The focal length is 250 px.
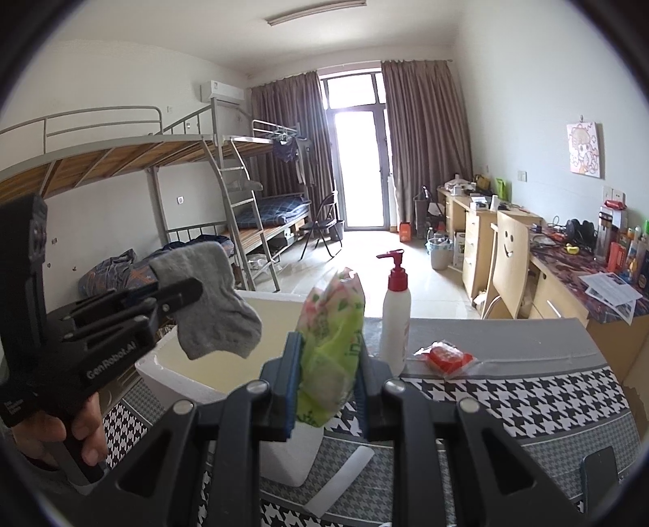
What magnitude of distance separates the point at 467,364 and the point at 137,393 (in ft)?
1.933

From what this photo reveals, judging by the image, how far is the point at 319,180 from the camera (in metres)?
3.599

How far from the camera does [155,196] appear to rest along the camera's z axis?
6.818ft

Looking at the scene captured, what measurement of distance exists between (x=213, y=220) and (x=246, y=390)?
3410mm

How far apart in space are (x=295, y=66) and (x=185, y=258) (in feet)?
14.189

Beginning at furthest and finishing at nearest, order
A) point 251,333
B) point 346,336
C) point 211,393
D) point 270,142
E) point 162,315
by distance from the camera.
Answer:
point 270,142
point 251,333
point 211,393
point 162,315
point 346,336

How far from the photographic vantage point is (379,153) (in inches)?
133.31

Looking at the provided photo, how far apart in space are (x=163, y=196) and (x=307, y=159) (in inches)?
84.19

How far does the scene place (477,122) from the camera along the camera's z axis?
7.423ft

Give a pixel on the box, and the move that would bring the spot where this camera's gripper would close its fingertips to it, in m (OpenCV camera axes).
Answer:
(162, 372), offset (-0.153, 0.054, 0.055)

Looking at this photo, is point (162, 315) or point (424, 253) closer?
point (162, 315)

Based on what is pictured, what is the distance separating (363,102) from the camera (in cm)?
311.7

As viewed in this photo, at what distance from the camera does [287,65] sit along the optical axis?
114.90 inches

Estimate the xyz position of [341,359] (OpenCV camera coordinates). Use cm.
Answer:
(0.6, 3.2, 9.1)

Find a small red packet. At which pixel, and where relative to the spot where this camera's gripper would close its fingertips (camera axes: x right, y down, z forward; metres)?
(445, 356), offset (0.189, 0.091, 0.215)

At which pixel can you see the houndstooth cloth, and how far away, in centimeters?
(507,401), 25.6 centimeters

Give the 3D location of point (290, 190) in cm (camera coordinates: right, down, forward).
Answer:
(-55.9, -137.2, 380.4)

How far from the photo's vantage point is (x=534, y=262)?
2.275 ft

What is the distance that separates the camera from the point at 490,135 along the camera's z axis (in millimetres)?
1992

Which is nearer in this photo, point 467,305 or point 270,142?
point 467,305
